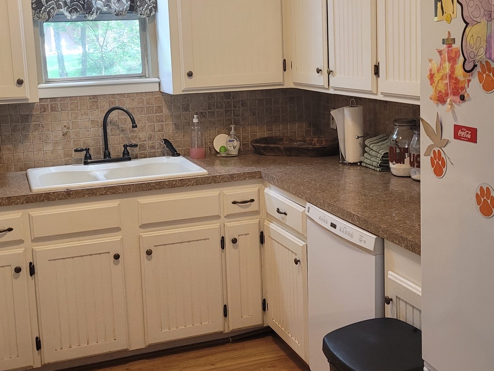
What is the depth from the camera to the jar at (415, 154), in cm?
316.8
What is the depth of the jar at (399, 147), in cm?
331.7
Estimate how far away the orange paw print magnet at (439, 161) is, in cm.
177.3
